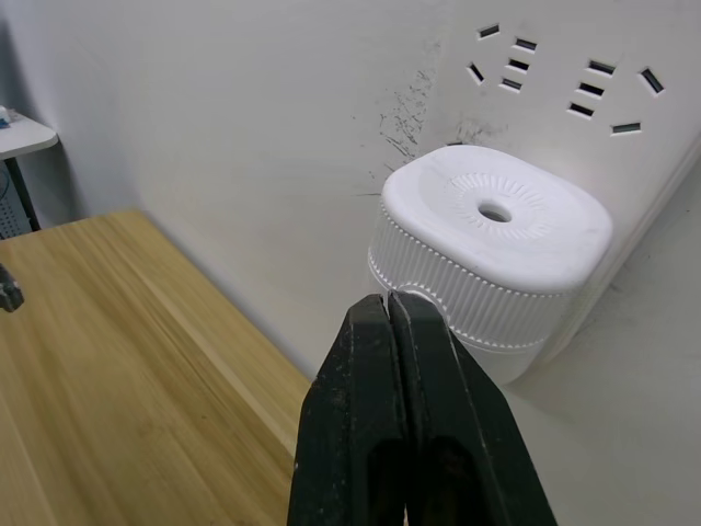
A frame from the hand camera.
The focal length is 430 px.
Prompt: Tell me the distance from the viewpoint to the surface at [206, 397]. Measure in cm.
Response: 34.5 cm

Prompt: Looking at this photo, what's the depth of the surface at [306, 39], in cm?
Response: 24.5 cm

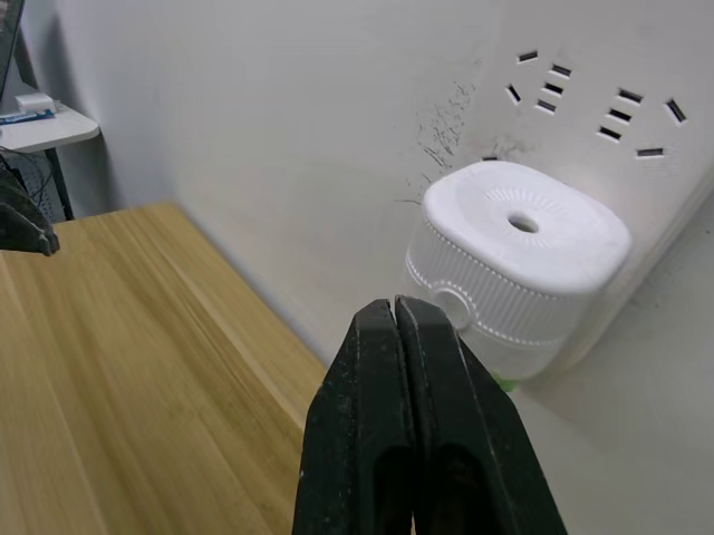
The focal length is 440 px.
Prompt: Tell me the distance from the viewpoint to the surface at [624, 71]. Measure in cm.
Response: 13.5 cm

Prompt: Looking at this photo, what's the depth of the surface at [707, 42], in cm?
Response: 11.9 cm

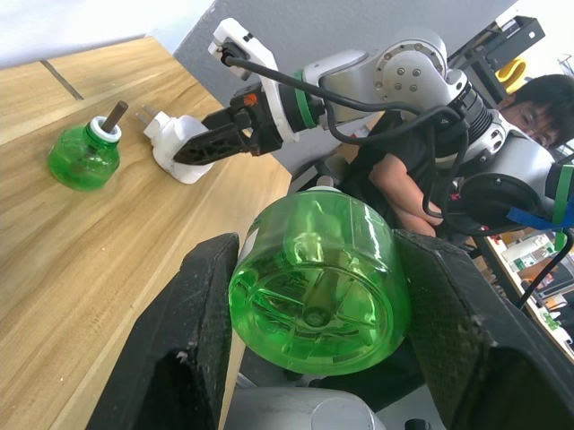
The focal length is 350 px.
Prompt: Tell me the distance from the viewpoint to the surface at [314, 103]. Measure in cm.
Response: 30.3 cm

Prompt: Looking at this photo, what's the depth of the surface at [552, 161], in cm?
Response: 30.5 cm

